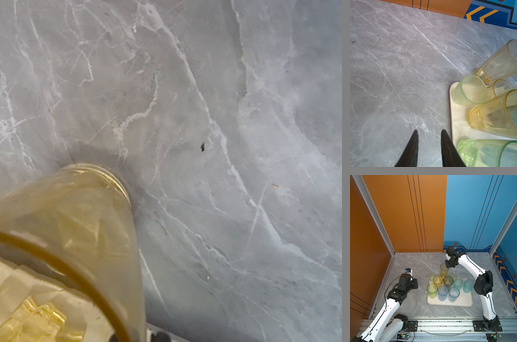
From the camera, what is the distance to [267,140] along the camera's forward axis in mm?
221

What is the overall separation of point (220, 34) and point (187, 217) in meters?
0.102

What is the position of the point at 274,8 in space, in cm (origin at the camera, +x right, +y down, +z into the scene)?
(5.9, -8.8, 21.2)

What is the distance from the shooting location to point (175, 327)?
9.18 inches

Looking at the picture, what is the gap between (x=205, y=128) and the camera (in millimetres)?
219

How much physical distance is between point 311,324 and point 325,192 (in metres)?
0.074

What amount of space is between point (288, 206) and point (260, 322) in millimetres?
68

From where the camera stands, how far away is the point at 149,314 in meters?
0.232

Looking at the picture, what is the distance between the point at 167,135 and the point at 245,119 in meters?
0.047

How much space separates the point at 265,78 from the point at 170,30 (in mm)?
61

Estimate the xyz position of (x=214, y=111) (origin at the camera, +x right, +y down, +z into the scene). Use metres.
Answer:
(0.025, -0.034, 0.218)

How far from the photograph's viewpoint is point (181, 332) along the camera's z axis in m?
0.234

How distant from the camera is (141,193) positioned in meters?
0.223

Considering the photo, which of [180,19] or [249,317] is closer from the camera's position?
[180,19]

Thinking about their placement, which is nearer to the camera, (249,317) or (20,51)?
(20,51)

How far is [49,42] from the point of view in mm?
211

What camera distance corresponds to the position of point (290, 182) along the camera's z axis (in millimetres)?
224

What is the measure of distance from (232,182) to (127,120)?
2.78 inches

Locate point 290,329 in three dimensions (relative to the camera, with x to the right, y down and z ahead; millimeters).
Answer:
(70, 87, 234)

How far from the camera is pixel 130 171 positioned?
8.72 inches
